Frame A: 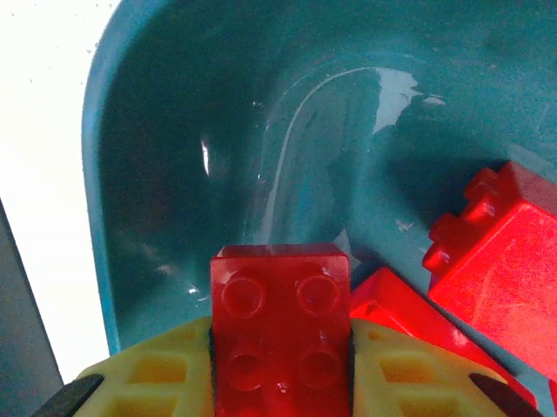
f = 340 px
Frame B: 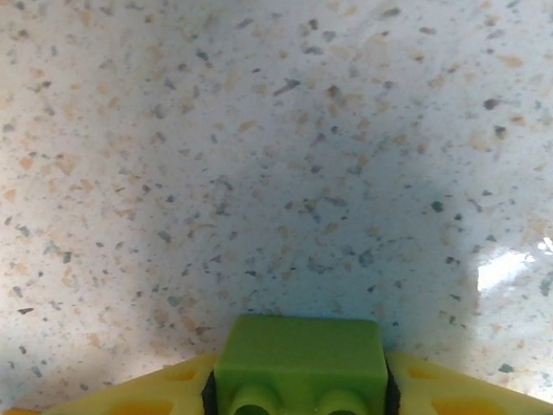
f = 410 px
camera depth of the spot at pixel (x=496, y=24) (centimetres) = 7.1
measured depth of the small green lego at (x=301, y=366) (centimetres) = 7.5
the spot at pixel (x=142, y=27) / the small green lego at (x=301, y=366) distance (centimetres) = 7.2
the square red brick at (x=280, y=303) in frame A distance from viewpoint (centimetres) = 7.9
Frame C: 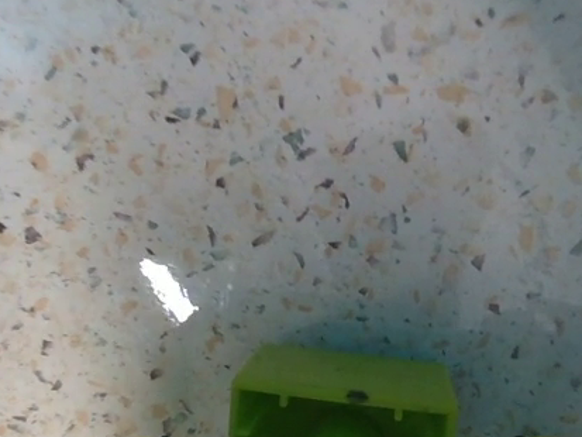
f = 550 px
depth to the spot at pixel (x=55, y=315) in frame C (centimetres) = 10.7
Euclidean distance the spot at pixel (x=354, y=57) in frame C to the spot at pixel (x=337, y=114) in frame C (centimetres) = 1.0
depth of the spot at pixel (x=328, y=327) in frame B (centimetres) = 8.7
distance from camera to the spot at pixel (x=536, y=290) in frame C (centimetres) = 9.0
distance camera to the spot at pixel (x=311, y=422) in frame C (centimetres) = 9.0
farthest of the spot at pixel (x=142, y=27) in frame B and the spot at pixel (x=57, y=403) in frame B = spot at pixel (x=57, y=403) in frame B
